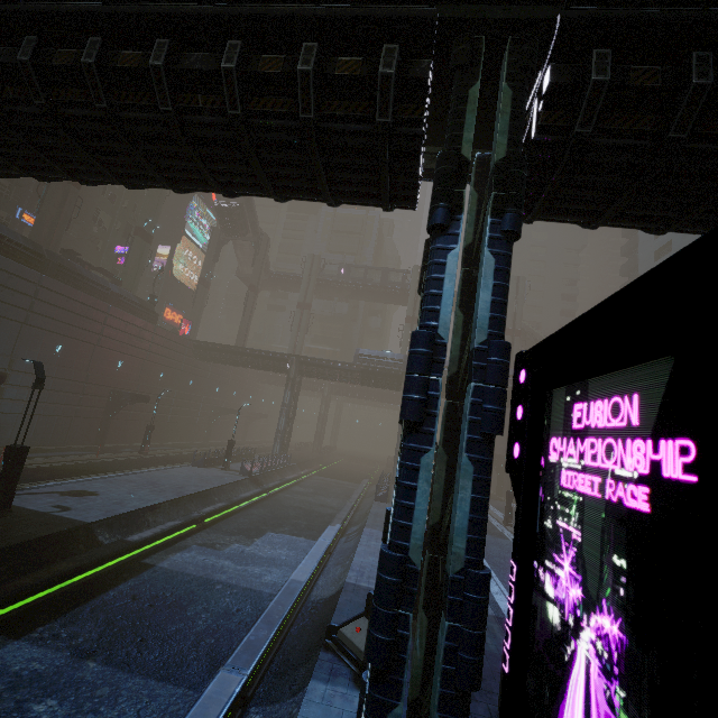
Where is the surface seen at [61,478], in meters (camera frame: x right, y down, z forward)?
(-15.83, 6.35, 19.08)

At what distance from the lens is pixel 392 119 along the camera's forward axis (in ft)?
20.1

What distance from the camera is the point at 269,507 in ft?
80.9

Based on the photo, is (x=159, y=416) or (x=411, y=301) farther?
(x=411, y=301)

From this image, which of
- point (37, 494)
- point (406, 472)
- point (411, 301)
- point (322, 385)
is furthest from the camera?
point (322, 385)

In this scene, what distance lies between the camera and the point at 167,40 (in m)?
6.24

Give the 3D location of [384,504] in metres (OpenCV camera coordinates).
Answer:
(1.89, 10.88, 26.89)

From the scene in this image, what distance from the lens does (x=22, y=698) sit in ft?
23.3

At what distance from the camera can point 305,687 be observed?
24.6 ft

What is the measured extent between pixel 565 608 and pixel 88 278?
3639 centimetres

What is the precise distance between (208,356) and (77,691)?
125 feet

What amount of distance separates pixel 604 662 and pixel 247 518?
2258 cm

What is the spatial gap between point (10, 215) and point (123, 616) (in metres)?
38.9

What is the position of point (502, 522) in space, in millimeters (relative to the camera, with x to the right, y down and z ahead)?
(10994, 12547, 27594)

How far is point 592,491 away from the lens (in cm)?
194

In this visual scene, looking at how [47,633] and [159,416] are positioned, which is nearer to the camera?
[47,633]

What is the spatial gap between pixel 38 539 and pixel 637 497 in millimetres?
16428

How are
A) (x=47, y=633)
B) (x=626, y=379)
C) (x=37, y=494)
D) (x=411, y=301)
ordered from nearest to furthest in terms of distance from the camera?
(x=626, y=379)
(x=47, y=633)
(x=37, y=494)
(x=411, y=301)

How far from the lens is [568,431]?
91.4 inches

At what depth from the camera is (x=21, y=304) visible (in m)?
23.8

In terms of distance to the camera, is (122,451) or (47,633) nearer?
(47,633)

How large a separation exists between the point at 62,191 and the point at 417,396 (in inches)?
1504

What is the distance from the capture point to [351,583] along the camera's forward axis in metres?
12.3
